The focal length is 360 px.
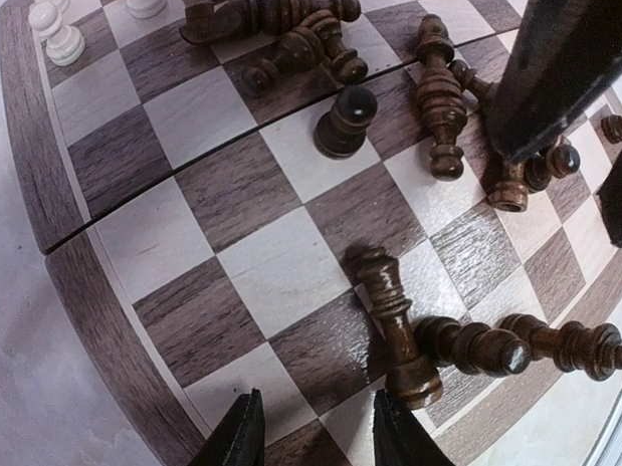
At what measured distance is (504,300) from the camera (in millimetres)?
115

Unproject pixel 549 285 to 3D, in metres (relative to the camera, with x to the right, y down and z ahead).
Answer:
(0.096, 0.021, 0.120)

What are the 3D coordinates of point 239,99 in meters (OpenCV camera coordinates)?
(-0.024, -0.044, 0.111)

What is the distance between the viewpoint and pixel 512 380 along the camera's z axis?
0.368 ft

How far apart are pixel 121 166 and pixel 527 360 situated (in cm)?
12.8

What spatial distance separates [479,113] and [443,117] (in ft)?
0.100

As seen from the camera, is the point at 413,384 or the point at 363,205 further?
the point at 363,205

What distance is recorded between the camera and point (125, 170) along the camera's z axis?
10.2cm

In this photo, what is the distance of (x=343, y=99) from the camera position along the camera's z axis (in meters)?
0.088

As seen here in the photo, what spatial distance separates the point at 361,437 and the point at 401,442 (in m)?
0.040

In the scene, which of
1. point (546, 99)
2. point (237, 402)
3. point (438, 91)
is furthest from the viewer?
point (438, 91)

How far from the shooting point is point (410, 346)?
9.6 centimetres

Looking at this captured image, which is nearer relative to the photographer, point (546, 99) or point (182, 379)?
point (546, 99)

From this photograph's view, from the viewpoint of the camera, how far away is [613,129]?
13.4 cm

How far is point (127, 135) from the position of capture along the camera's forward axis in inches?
4.10

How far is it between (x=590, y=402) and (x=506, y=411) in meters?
0.096

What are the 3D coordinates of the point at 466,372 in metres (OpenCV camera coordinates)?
(0.041, 0.037, 0.083)

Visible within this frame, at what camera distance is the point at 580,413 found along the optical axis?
141 millimetres

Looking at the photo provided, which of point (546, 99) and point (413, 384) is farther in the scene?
point (413, 384)

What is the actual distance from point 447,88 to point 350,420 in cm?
11.2

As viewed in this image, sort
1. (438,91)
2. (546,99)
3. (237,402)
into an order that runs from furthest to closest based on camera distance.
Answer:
1. (438,91)
2. (237,402)
3. (546,99)

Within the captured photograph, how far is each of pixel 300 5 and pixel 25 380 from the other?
0.601 ft

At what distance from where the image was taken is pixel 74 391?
0.365 ft
